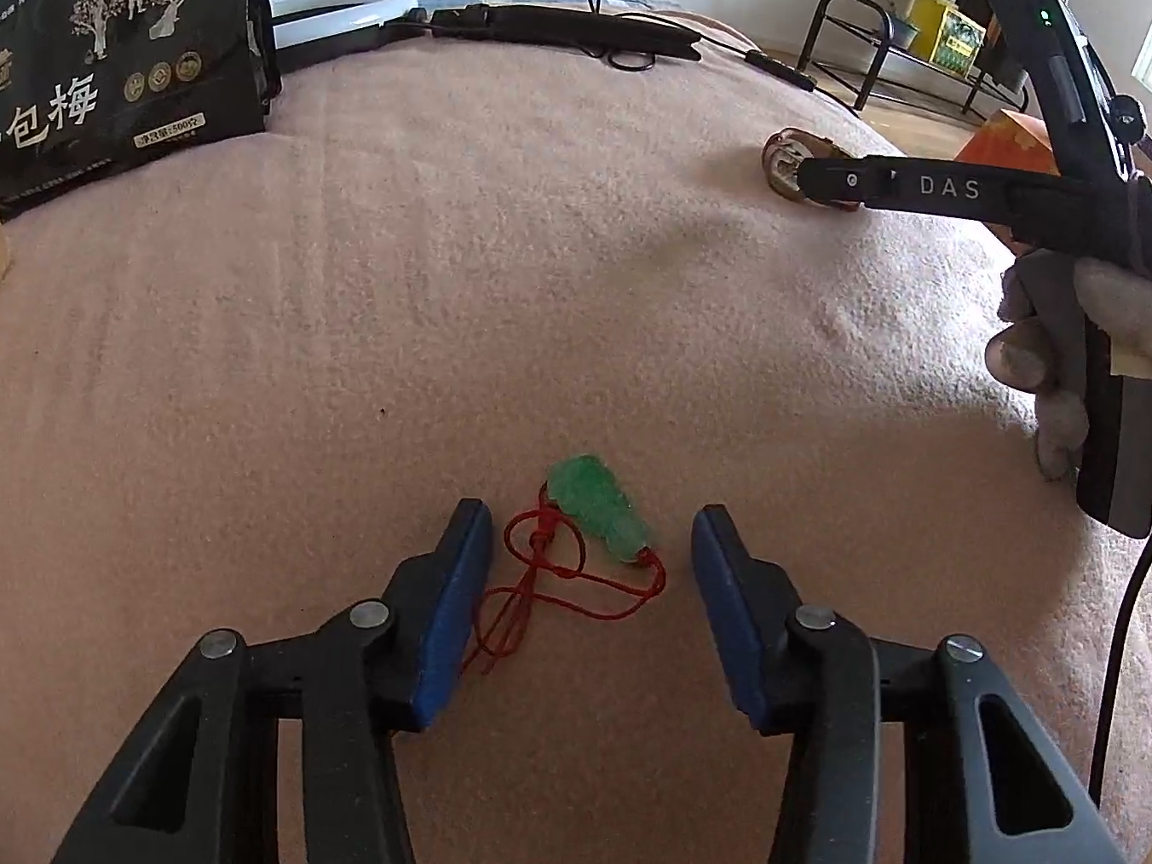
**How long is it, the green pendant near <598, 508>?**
3.0 cm.

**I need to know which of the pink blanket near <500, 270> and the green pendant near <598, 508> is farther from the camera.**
The pink blanket.

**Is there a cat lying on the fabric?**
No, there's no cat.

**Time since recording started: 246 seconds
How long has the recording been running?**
246 seconds

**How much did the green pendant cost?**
The photo can't show its price.

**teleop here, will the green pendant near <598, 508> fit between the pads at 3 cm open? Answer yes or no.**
Yes.

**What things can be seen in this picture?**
A green pendant on a red cord, a pinkish cloth, a black package with Chinese writing, gripper jaws, a hand holding a device marked DAS, a small brownish object, cables and a black rack in the background.

